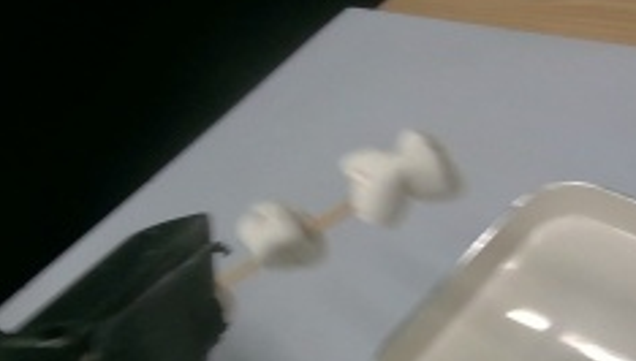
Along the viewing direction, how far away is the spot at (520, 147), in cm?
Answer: From where the picture was taken, the spot at (520, 147) is about 33.9cm away.
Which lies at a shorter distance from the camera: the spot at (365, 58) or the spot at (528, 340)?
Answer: From the camera's viewpoint, the closer of the spot at (365, 58) and the spot at (528, 340) is the spot at (528, 340).
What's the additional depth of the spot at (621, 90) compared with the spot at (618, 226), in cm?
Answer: In this image, the spot at (621, 90) is behind the spot at (618, 226) by roughly 6.8cm.
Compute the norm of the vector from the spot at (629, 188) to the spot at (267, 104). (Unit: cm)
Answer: The direct distance between the spot at (629, 188) and the spot at (267, 104) works out to 32.1cm.
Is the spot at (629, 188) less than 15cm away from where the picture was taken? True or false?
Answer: false
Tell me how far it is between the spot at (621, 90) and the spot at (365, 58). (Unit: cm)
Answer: The actual distance between the spot at (621, 90) and the spot at (365, 58) is close to 22.4cm.
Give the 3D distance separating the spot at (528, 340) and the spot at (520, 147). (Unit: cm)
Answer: The actual distance between the spot at (528, 340) and the spot at (520, 147) is close to 13.0cm.
